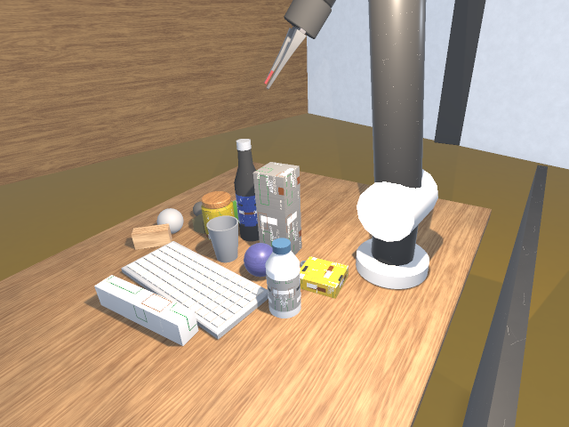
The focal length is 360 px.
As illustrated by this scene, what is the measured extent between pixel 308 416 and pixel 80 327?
419 mm

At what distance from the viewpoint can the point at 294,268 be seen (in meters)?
0.586

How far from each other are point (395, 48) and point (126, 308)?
23.44 inches

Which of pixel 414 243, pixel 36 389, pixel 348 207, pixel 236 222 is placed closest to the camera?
pixel 36 389

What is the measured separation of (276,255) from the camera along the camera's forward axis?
1.909 feet

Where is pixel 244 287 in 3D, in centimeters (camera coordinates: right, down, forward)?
(-7.5, 13.7, 67.4)

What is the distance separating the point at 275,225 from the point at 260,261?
0.085 metres

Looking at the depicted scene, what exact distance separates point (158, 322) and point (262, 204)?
28.7cm

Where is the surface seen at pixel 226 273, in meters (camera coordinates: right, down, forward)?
(-0.114, 0.118, 0.716)

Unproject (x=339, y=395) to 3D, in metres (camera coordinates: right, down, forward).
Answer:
(0.074, 0.245, 0.490)

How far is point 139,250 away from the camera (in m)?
0.835

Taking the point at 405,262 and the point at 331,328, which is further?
the point at 405,262

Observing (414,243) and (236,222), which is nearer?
(414,243)

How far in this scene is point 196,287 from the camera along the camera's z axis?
26.76 inches

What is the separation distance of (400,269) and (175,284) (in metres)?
0.422

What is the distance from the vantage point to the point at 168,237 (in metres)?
0.841

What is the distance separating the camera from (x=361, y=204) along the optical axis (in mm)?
647

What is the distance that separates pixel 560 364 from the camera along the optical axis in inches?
51.39

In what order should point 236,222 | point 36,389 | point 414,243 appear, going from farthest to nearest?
point 236,222 → point 414,243 → point 36,389

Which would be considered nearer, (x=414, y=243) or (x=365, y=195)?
(x=365, y=195)

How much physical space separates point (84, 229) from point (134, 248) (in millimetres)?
1790

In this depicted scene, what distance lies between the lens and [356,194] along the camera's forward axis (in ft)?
3.429

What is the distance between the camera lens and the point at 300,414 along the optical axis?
470mm
